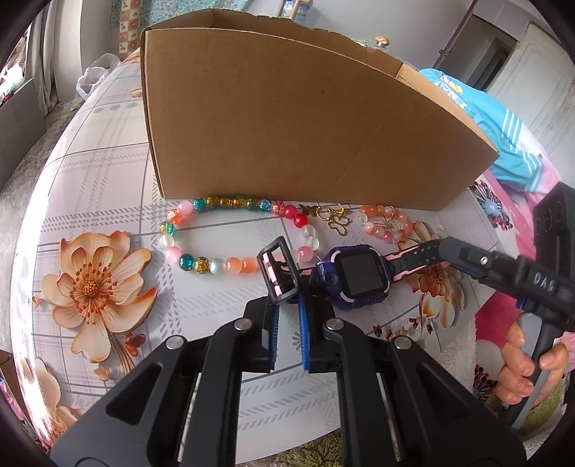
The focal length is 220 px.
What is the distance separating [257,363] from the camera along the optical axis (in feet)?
0.216

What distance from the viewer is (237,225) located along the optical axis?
0.146 m

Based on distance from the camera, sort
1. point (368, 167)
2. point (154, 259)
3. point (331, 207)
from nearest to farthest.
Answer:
point (154, 259) → point (368, 167) → point (331, 207)

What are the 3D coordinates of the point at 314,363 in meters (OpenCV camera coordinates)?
(0.009, 0.046, 0.065)

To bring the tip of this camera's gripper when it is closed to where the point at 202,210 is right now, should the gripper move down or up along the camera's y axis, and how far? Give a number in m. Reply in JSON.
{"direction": "up", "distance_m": 0.047}

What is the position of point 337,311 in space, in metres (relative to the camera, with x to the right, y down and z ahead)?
(0.031, 0.054, 0.135)

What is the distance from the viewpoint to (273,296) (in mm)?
97

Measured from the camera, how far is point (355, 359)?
0.060 m

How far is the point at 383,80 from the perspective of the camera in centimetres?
8.3

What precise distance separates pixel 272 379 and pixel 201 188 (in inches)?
4.97

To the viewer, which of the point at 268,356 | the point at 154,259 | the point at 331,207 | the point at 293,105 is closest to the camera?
the point at 268,356

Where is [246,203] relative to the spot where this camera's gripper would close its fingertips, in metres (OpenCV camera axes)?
(-0.029, -0.052, 0.020)

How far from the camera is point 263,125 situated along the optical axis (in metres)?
0.104

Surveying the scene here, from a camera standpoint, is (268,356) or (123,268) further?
(123,268)

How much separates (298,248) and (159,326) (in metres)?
0.102

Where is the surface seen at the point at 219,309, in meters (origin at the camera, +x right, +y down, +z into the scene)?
(-0.039, 0.045, 0.115)

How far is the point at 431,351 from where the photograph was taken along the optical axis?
0.134 m

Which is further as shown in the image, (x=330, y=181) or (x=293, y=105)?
(x=330, y=181)

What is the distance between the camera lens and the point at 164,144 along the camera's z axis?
10.0cm

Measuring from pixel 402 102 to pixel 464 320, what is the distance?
21.3cm

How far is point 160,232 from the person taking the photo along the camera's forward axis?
12.6cm

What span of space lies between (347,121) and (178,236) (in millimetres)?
122

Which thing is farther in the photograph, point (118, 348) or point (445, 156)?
point (445, 156)

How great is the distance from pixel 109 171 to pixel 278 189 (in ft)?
0.473

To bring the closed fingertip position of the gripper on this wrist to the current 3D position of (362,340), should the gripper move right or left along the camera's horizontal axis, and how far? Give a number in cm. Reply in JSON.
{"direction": "right", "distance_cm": 2.7}

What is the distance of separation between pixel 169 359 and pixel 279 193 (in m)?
0.126

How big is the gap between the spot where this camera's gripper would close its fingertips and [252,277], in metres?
0.023
